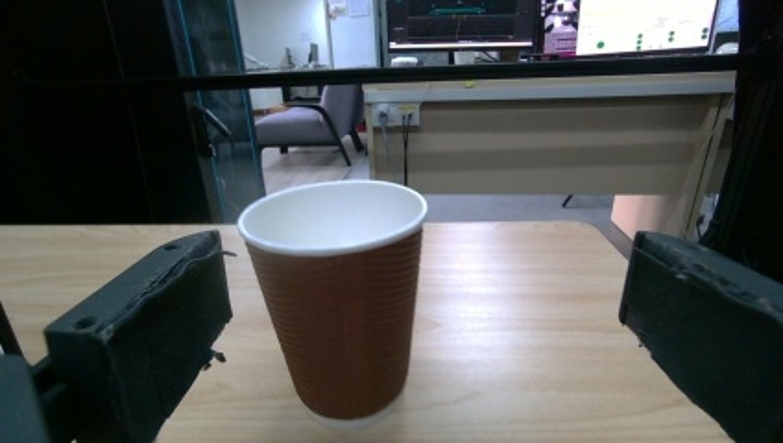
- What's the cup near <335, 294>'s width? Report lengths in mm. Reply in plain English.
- Measured across, the cup near <335, 294> comes to 72 mm.
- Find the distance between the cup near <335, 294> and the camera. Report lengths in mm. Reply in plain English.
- The camera sees the cup near <335, 294> at a depth of 161 mm.
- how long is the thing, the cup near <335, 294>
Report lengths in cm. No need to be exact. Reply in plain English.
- The longest side of the cup near <335, 294> is approximately 12 cm.
